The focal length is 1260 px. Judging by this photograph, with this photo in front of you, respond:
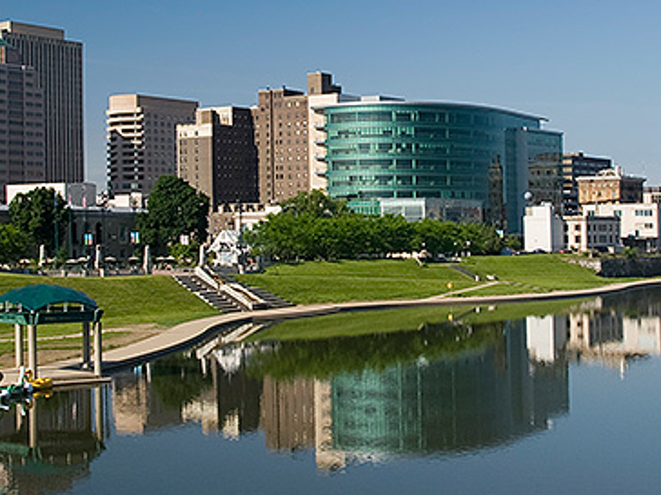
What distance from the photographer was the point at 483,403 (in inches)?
2532

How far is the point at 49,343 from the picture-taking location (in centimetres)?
8034

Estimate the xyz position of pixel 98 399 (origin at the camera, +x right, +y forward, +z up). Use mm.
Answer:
(-11328, 61904, -7465)

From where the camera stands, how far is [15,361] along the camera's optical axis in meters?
71.4

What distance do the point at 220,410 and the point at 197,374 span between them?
1275cm

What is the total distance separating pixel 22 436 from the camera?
52587mm

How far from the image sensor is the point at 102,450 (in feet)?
165

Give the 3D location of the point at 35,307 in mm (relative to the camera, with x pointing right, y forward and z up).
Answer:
(-15078, 64616, -3059)

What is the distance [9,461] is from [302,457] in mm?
11201

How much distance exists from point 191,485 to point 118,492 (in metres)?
2.65

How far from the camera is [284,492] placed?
43.6 metres

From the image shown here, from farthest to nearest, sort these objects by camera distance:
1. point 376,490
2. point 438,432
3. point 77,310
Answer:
point 77,310
point 438,432
point 376,490

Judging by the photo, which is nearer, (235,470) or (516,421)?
(235,470)

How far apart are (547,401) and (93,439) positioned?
969 inches

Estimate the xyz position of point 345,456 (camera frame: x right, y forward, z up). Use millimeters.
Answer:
(627, 50630, -8381)

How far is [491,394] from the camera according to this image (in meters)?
67.6

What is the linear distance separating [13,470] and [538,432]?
2272 cm

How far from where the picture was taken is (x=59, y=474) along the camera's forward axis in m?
45.9

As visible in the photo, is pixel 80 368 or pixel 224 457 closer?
pixel 224 457

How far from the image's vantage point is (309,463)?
48.8 meters

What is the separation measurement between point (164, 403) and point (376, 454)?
50.1 ft

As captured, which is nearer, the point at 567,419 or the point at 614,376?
the point at 567,419

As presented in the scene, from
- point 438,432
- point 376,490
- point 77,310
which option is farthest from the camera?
point 77,310
